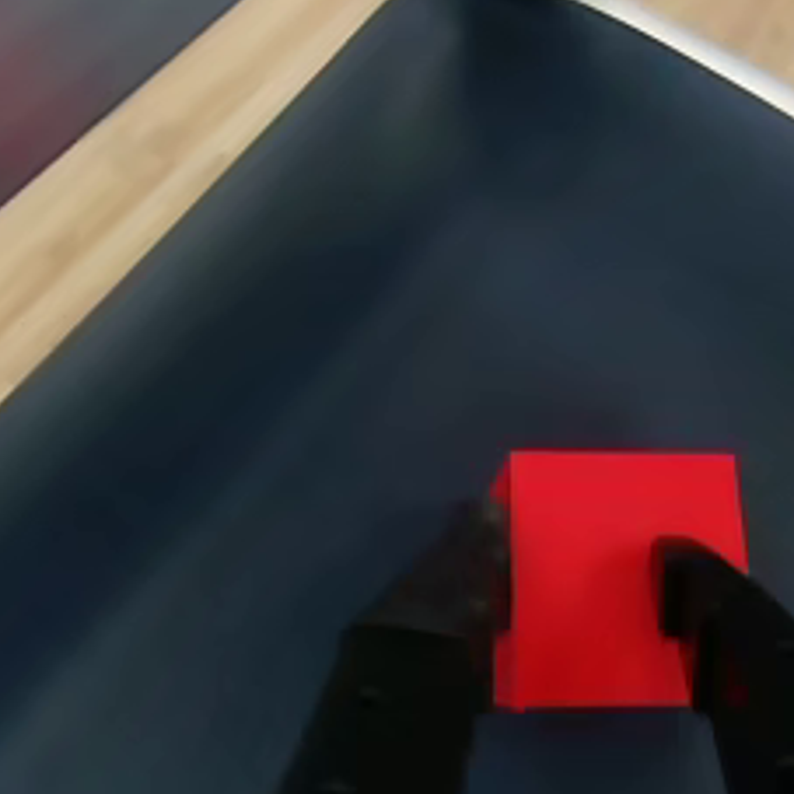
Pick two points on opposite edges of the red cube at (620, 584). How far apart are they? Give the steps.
Real size ≈ 3.2 cm
Edge pixels: (619, 710), (623, 451)
Size in the image = sqrt((623 - 619)^2 + (710 - 451)^2) = 259 px
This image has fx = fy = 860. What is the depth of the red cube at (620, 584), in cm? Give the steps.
Distance = focal length * real size / size in the image = 860 * 3.2 / 259 = 10.6 cm
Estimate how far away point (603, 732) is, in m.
0.122
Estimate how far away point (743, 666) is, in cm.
9.3
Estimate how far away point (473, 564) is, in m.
0.107
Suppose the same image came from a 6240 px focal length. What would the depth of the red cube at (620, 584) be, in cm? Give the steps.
Distance = focal length * real size / size in the image = 6240 * 3.2 / 259 = 77.1 cm
